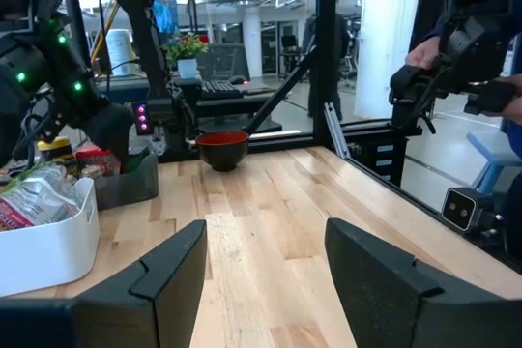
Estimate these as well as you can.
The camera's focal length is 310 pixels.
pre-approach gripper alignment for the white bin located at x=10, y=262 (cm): 25.5 left, then 14.3 down
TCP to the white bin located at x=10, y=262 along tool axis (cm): 18.1
